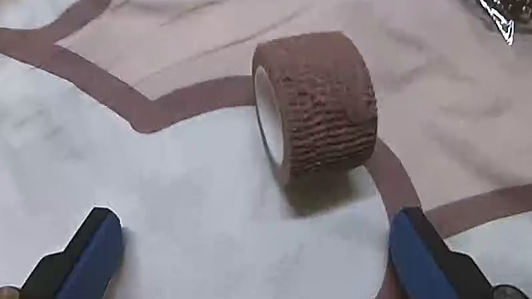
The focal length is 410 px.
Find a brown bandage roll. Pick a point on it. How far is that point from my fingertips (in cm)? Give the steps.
Where the fingertips would meet: pixel (251, 211), depth: about 13.1 cm
Brown bandage roll: pixel (313, 89), depth: about 10.2 cm
Forward = object depth - fingertip depth = 10.2 - 13.1 = -2.9 cm
Right of the fingertips: about 1.6 cm
Down from the fingertips: about -3.9 cm
Total distance = sqrt(forward^2 + right^2 + down^2) = sqrt((-2.9)^2 + 1.6^2 + (-3.9)^2) = 5.1 cm
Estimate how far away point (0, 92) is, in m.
0.14
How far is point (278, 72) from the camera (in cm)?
10.5
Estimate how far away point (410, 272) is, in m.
0.10
